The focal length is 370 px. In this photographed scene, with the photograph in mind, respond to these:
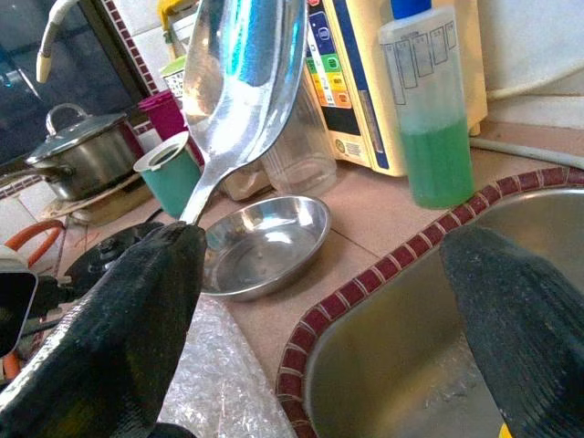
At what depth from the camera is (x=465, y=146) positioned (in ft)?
1.069

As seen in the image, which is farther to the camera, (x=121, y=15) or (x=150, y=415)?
(x=121, y=15)

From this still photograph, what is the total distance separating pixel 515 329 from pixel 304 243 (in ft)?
1.036

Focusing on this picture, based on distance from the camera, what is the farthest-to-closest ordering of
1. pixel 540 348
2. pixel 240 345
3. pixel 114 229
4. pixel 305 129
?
pixel 114 229
pixel 305 129
pixel 240 345
pixel 540 348

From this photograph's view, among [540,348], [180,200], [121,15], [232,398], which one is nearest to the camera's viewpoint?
[540,348]

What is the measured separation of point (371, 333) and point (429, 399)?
0.102 meters

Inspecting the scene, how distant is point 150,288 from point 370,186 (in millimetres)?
392

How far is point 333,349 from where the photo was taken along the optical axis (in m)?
0.295

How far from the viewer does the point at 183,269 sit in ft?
0.274

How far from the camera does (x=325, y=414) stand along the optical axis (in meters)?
0.264

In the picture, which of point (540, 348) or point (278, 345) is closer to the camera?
point (540, 348)

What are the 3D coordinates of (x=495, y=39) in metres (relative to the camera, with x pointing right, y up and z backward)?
(0.227, 0.196, -0.406)

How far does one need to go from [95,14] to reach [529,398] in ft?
3.257

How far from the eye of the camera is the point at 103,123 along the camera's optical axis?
683 mm

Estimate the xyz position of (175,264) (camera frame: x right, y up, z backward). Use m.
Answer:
(-0.025, -0.011, -0.079)

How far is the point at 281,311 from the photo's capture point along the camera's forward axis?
317mm

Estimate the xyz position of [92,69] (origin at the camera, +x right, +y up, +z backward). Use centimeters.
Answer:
(-47.4, 34.7, -87.1)

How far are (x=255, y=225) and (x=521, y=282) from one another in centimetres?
37.2

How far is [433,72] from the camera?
287 mm

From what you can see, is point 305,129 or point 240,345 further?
point 305,129

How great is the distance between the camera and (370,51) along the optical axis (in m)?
0.327

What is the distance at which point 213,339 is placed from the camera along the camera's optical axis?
0.292 m

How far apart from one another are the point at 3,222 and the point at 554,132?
1030 mm
